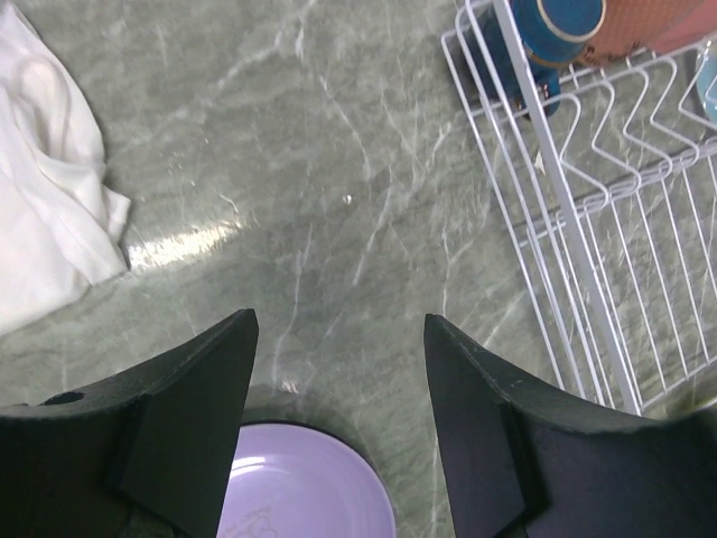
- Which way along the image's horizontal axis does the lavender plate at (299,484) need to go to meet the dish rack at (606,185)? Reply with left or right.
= right
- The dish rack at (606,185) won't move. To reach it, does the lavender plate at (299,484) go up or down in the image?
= up
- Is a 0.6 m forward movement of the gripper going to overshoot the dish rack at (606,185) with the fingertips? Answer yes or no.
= yes
